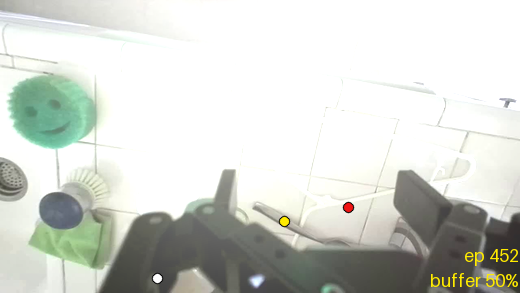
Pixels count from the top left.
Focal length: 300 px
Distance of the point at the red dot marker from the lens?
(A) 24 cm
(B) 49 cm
B
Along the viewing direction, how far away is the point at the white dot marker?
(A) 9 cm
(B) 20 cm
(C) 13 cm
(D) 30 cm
A
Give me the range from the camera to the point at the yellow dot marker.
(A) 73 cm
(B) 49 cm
B
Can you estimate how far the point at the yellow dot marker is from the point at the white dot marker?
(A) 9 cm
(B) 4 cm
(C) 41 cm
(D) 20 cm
C
